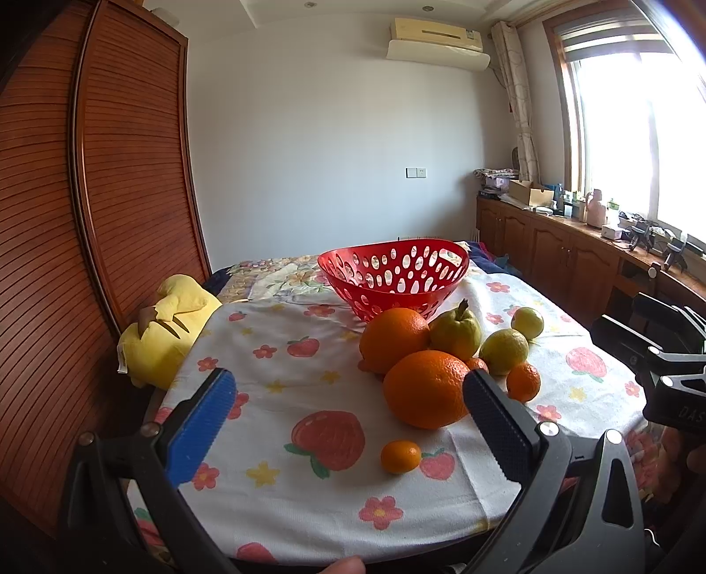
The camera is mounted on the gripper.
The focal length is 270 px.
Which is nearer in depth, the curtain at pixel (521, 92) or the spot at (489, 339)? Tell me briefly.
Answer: I'd say the spot at (489, 339).
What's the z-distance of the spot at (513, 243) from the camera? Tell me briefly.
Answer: It's 1.74 metres away.
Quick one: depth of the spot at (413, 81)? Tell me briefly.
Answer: Roughly 1.67 metres from the viewpoint.
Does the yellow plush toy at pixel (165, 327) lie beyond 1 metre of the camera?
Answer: No
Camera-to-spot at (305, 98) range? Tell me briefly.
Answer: Roughly 1.69 metres.
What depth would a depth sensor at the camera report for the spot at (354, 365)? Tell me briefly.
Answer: Roughly 0.35 metres from the viewpoint.
